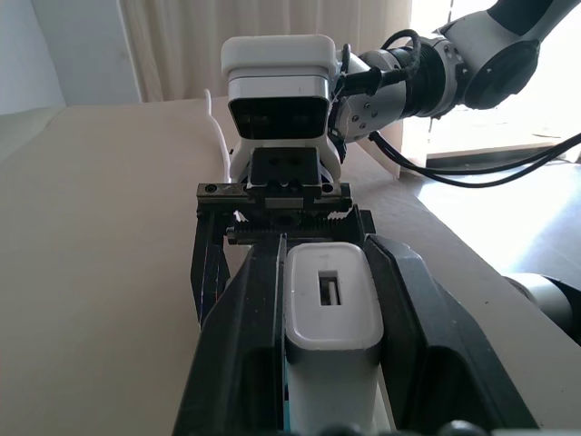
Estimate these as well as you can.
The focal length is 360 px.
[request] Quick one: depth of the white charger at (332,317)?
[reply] 3.0 inches
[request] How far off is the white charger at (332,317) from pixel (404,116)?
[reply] 10.3 inches
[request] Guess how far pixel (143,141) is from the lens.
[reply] 17.5 inches
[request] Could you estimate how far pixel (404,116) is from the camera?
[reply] 11.8 inches
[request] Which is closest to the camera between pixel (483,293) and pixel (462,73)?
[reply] pixel (483,293)
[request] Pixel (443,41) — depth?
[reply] 11.1 inches
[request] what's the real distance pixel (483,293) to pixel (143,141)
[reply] 16.0 inches
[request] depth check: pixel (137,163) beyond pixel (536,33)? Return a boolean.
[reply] true
